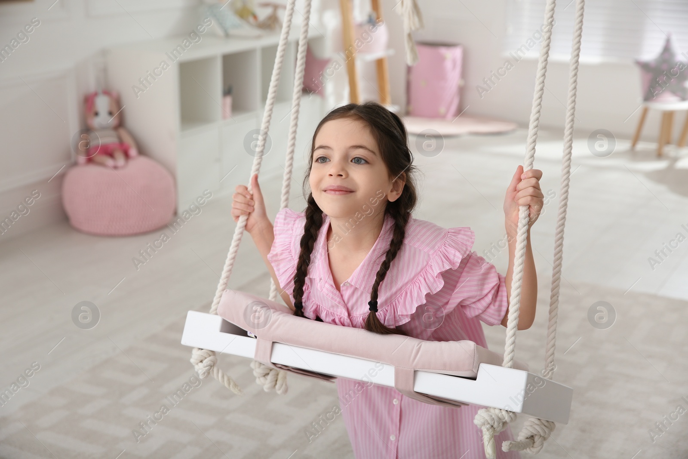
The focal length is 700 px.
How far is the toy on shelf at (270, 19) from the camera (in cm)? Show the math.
Endpoints: (270, 2), (270, 30)
Physical size ≈ 16.2 cm
Size in pixels = 30 − 2 = 28 px
Distance = focal length × physical size / size in pixels = 700 × 16.2 / 28 = 405.0 cm
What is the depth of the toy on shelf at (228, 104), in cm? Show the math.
Endpoints: (227, 86), (227, 119)
Physical size ≈ 17.3 cm
Size in pixels = 119 − 86 = 33 px
Distance = focal length × physical size / size in pixels = 700 × 17.3 / 33 = 367.0 cm
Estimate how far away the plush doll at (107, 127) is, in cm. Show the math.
Endpoints: (108, 91), (108, 167)
Physical size ≈ 35.3 cm
Size in pixels = 167 − 91 = 76 px
Distance = focal length × physical size / size in pixels = 700 × 35.3 / 76 = 325.1 cm
